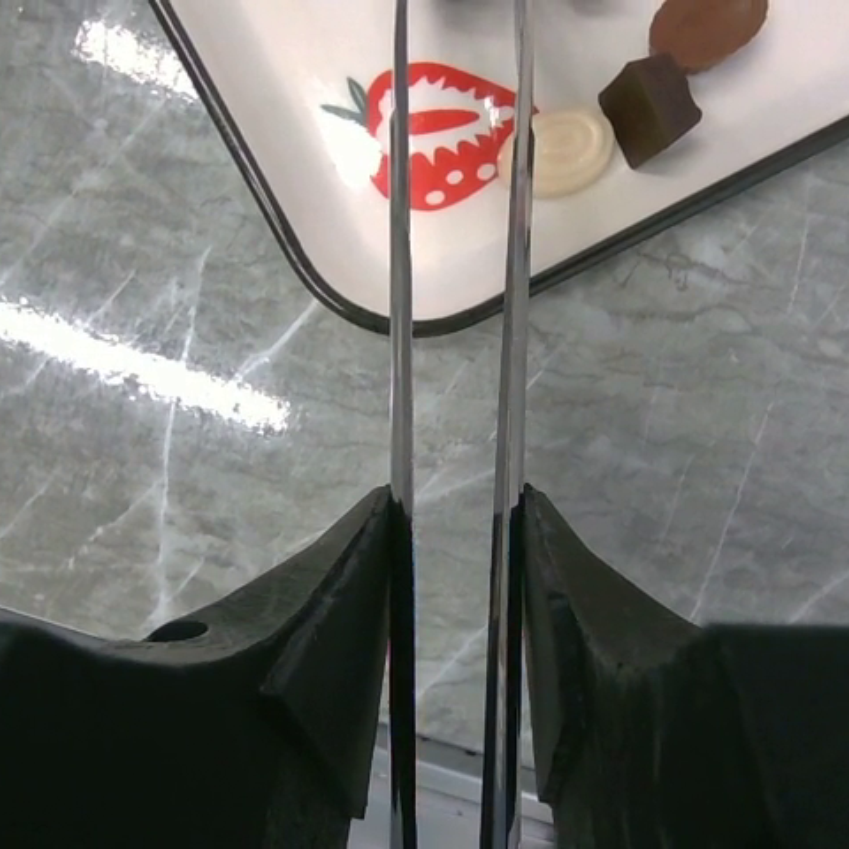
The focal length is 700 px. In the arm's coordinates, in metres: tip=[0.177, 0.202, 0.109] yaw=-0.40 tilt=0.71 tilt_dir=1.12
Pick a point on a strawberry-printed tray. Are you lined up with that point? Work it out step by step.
Strawberry-printed tray: at (289, 75)
Spot straight below the gripper: (459, 424)
Error right in the picture: about -0.054 m
Error up in the picture: about 0.115 m
Picture right, in the arm's axes = (cos(yaw), sin(yaw)) = (cos(-0.40), sin(-0.40)) = (0.921, -0.389)
Picture up, in the arm's axes = (-sin(yaw), cos(yaw)) = (0.389, 0.921)
Move = error right * picture right + error up * picture up = -0.054 * (0.921, -0.389) + 0.115 * (0.389, 0.921) = (-0.005, 0.127) m
New position = tip + move = (0.177, 0.202) + (-0.005, 0.127) = (0.172, 0.329) m
Length of the move = sqrt((-0.005)^2 + 0.127^2) = 0.127 m
Lined up (within 0.02 m)? 0.127 >= 0.02, so no
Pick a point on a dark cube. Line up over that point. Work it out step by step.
Dark cube: at (651, 110)
Spot straight below the gripper: (459, 424)
Error right in the picture: about 0.058 m
Error up in the picture: about 0.099 m
Picture right, in the arm's axes = (cos(yaw), sin(yaw)) = (cos(-0.40), sin(-0.40)) = (0.921, -0.389)
Picture up, in the arm's axes = (-sin(yaw), cos(yaw)) = (0.389, 0.921)
Move = error right * picture right + error up * picture up = 0.058 * (0.921, -0.389) + 0.099 * (0.389, 0.921) = (0.092, 0.069) m
New position = tip + move = (0.177, 0.202) + (0.092, 0.069) = (0.269, 0.271) m
Length of the move = sqrt(0.092^2 + 0.069^2) = 0.115 m
Lined up to begin with (within 0.02 m)? 0.115 >= 0.02, so no
